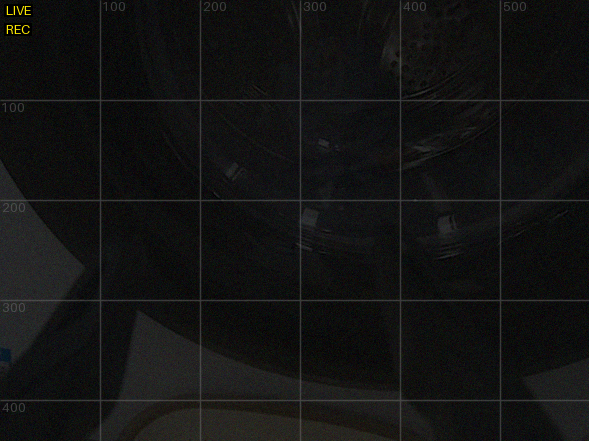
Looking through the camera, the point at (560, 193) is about 363 mm away.
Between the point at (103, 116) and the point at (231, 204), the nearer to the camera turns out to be the point at (103, 116).
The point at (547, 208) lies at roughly 367 mm from the camera.
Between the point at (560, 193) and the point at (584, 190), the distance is 16 mm.
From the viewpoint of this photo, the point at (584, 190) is 351 mm away.
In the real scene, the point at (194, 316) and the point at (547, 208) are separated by 238 mm, point to point.
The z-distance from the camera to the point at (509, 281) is 380 mm.
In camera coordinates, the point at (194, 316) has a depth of 395 mm.
